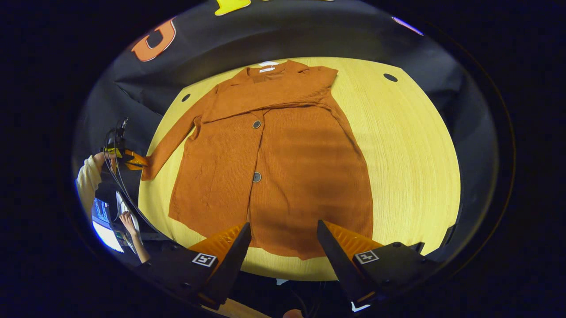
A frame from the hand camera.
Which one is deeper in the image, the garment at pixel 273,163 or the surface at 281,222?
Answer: the garment at pixel 273,163
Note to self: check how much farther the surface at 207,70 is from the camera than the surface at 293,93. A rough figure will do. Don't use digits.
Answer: twelve centimetres
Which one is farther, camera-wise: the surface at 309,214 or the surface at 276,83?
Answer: the surface at 276,83
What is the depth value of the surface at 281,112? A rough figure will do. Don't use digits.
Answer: thirty-one centimetres
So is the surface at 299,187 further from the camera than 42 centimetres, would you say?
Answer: nope
